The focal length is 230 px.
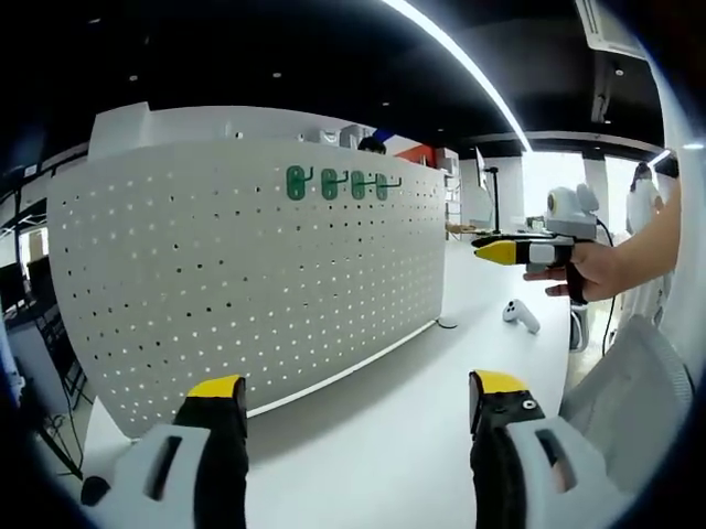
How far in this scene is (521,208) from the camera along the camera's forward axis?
13.941ft

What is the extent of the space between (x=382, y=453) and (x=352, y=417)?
0.078 meters

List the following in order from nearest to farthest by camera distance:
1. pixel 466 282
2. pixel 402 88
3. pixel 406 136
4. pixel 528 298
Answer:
1. pixel 528 298
2. pixel 466 282
3. pixel 402 88
4. pixel 406 136

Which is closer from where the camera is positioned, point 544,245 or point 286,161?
point 544,245

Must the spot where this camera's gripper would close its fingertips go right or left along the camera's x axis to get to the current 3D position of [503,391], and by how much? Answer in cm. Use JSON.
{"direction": "right", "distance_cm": 6.6}

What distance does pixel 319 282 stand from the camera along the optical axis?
325mm

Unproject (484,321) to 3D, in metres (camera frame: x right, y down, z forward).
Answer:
(0.338, 0.137, 0.537)

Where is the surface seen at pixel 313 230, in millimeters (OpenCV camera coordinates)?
(-56, -51, 305)

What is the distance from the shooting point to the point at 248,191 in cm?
23.9

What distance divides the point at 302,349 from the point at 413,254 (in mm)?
276

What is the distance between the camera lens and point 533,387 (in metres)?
0.273

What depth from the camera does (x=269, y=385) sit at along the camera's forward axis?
292mm

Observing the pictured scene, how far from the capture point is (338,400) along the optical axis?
0.322 metres

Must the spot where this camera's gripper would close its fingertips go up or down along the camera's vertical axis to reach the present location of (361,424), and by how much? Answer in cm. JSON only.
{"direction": "down", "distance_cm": 16.5}

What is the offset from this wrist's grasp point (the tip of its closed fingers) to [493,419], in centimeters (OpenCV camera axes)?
(5.2, 0.3, -6.4)

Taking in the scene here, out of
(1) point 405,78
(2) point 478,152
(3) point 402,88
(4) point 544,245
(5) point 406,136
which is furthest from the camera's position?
(5) point 406,136

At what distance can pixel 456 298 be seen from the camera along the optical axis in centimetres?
70.9

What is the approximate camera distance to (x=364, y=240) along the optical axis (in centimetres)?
36.6

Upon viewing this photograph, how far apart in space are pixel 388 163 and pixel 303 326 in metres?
0.301

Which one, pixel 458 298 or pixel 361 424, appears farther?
pixel 458 298

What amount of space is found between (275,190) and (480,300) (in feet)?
2.205

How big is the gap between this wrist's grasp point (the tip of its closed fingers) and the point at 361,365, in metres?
0.311

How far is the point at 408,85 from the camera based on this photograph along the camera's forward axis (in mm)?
2428

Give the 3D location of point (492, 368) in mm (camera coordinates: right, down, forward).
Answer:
(253, 185, 352)

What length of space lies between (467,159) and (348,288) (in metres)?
5.808

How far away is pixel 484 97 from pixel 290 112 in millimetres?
2981

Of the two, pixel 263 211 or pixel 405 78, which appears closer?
pixel 263 211
